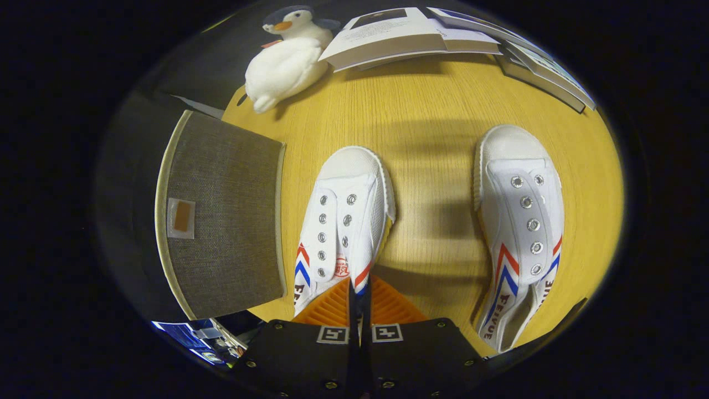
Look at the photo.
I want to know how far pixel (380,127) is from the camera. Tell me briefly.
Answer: Pixel (380,127) is at a depth of 19.6 cm.
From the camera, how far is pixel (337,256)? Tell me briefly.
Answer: The z-distance from the camera to pixel (337,256) is 13.9 cm.
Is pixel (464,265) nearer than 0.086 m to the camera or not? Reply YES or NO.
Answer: NO
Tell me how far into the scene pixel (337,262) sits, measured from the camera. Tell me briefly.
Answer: The estimated depth of pixel (337,262) from the camera is 13.8 cm.
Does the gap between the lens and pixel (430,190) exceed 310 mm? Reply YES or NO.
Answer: NO
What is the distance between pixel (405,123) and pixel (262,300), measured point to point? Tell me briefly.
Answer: The distance separating pixel (405,123) and pixel (262,300) is roughly 32.0 cm.
